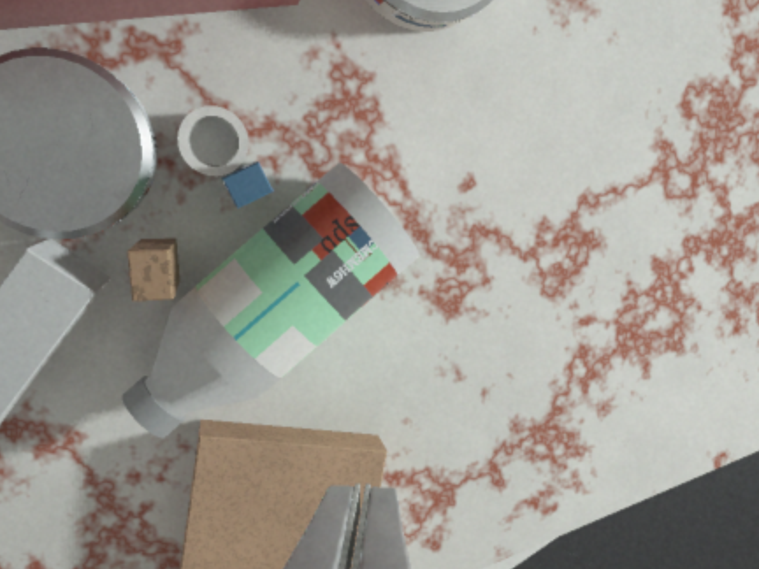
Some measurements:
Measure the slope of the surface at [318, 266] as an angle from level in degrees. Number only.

8

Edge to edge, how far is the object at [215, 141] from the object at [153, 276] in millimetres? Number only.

37

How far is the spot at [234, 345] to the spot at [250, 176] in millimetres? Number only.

78

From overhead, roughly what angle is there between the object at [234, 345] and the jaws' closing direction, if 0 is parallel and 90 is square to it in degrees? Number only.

41

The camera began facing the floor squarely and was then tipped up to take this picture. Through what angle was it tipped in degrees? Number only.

15

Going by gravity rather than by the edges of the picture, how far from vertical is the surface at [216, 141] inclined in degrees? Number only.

90

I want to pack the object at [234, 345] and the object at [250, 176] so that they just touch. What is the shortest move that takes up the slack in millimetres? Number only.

12

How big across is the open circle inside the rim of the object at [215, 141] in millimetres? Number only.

24

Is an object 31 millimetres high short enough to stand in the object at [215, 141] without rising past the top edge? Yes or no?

no

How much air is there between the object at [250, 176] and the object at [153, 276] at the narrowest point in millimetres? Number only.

36

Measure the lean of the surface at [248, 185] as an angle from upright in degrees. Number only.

90

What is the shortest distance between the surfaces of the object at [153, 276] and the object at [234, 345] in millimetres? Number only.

4

